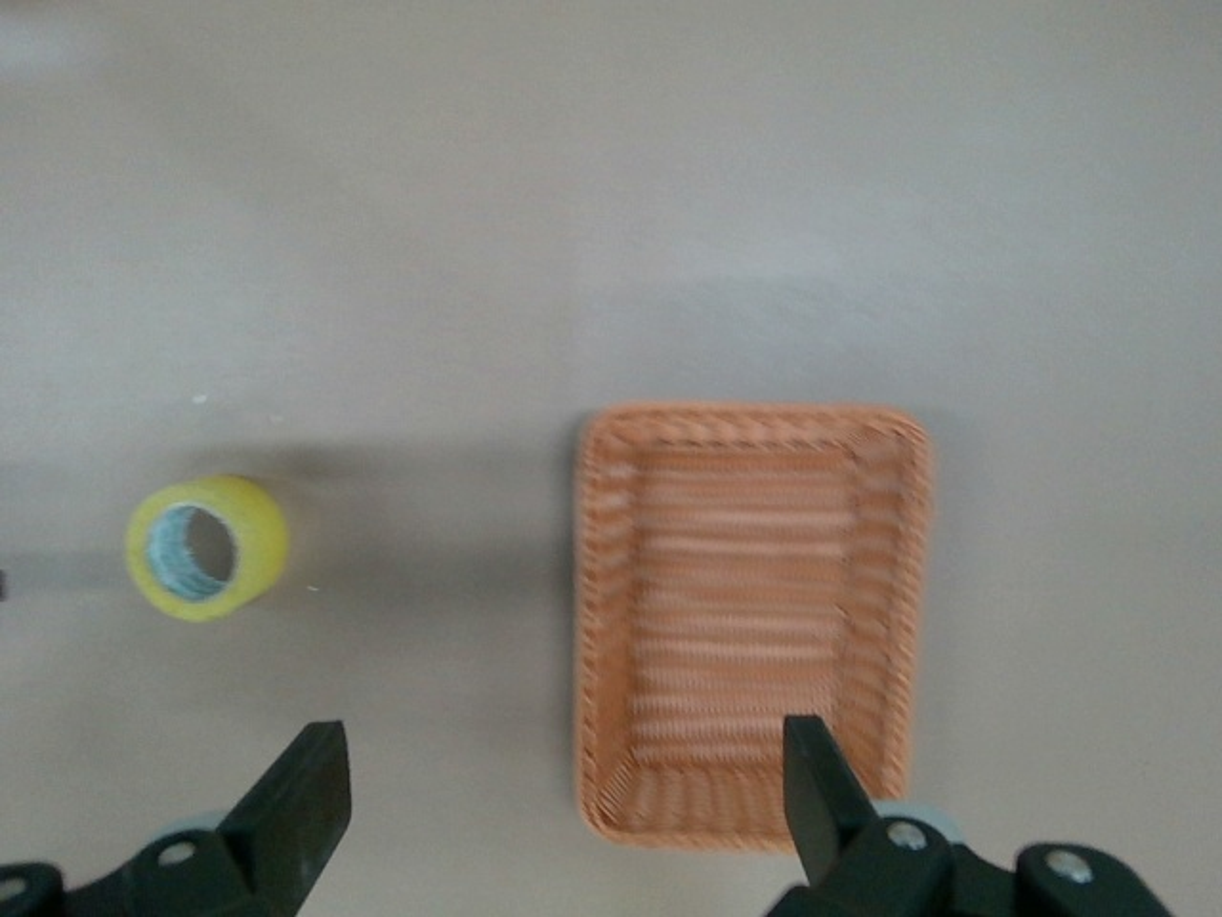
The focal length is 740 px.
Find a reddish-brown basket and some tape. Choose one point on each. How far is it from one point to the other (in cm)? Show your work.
Reddish-brown basket: at (753, 533), depth ≈ 58.1 cm
Tape: at (167, 568), depth ≈ 59.4 cm
Offset across the image ≈ 47.2 cm
Depth offset = 59.4 - 58.1 = 1.3 cm
Straight-line distance = sqrt(offset across the image^2 + depth offset^2) = sqrt(47.2^2 + 1.3^2) = 47.2 cm
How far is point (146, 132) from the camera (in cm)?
57.8
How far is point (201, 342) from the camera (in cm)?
59.8
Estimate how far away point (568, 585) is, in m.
0.603
